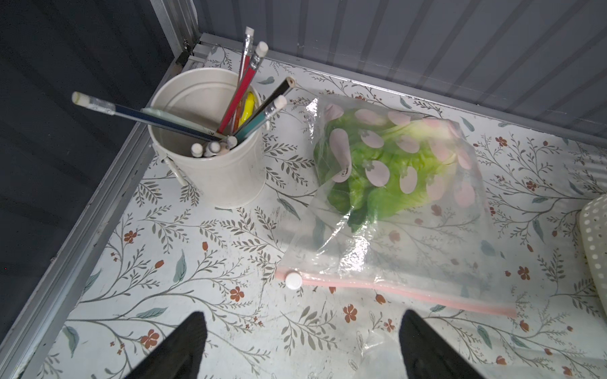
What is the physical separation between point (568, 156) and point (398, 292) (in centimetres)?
37.8

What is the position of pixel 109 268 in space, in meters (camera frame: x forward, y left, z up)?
(0.243, 0.211, -0.081)

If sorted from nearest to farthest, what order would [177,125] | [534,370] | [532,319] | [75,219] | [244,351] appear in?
[177,125] → [244,351] → [534,370] → [532,319] → [75,219]

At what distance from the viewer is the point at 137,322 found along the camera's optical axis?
0.228 m

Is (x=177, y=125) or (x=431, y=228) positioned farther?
(x=431, y=228)

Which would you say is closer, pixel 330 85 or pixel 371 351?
pixel 371 351

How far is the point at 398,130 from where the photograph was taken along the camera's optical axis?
244 millimetres

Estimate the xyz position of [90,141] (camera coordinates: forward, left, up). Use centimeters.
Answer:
(29.8, 28.1, 5.9)

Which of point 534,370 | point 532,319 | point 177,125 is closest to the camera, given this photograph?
point 177,125

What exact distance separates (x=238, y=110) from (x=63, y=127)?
229 millimetres

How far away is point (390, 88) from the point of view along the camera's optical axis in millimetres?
389

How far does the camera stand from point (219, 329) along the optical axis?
23.3cm

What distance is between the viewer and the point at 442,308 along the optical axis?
26.5 cm

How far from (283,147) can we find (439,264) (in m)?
0.249

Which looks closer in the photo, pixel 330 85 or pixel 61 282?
pixel 61 282

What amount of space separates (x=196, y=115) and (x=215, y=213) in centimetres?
10.9

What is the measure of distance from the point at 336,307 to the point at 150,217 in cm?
23.9

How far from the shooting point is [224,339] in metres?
0.230

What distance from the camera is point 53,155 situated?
25.9 cm

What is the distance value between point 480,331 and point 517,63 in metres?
0.367

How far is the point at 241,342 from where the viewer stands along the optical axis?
0.231m

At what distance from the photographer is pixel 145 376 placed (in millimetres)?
62

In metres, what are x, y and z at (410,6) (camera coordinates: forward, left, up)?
(0.319, -0.148, 0.237)
